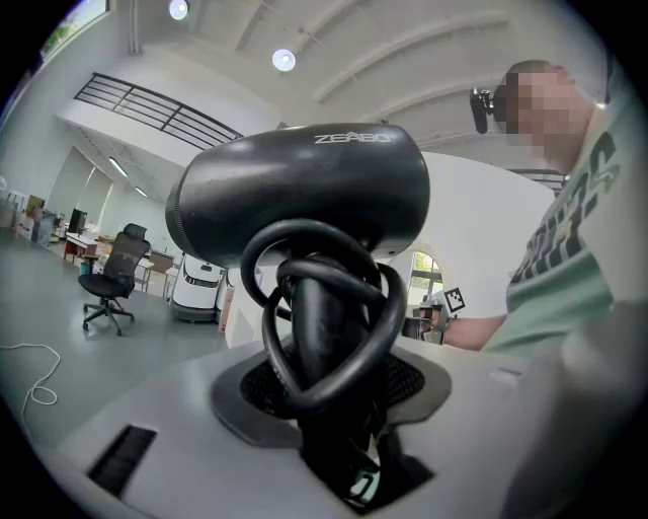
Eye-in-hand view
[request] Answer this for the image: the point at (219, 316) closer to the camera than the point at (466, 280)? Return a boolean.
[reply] false
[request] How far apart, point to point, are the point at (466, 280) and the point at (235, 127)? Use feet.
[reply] 15.1
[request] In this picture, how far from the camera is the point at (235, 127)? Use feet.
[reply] 8.3
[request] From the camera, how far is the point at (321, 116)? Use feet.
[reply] 12.1
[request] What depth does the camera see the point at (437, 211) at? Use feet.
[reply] 3.1
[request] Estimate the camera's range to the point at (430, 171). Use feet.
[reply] 3.5
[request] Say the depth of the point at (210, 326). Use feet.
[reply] 6.0
